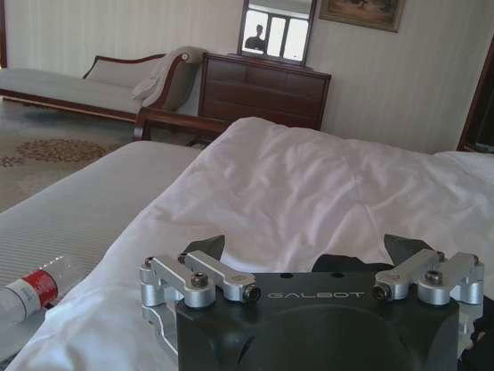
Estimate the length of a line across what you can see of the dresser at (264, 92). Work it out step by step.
Physical size ≈ 111.1 cm
Opposite edges: (201, 84), (325, 101)
Apparent size = sqrt((325 - 201)^2 + (101 - 84)^2) = 125 px
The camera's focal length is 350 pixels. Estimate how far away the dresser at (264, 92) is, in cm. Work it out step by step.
Depth = focal length * physical size / apparent size = 350 * 111.1 / 125 = 311.1 cm
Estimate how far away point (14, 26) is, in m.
3.423
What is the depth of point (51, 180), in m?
2.094
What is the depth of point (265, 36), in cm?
341.7
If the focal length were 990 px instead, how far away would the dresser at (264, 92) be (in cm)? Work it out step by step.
Depth = focal length * physical size / apparent size = 990 * 111.1 / 125 = 879.9 cm
